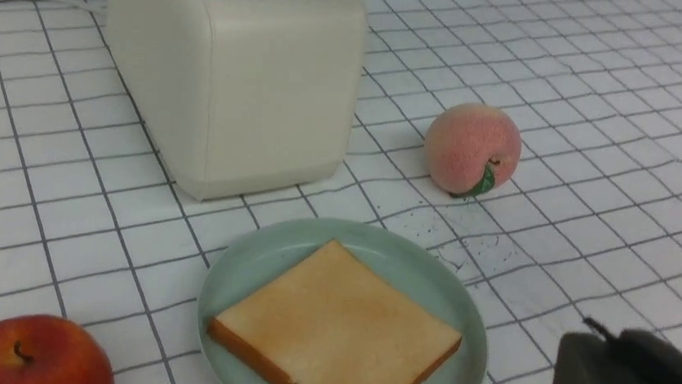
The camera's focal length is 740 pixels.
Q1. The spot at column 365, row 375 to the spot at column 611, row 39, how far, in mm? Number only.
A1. 679

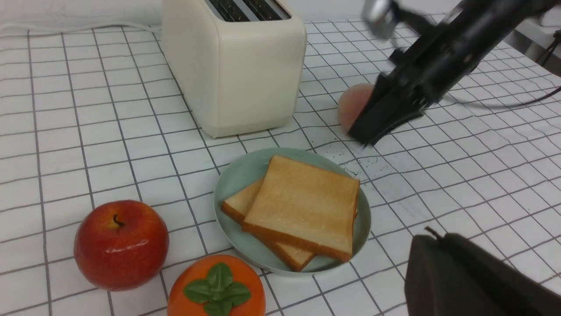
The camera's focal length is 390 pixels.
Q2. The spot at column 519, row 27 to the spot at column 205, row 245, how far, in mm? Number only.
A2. 1249

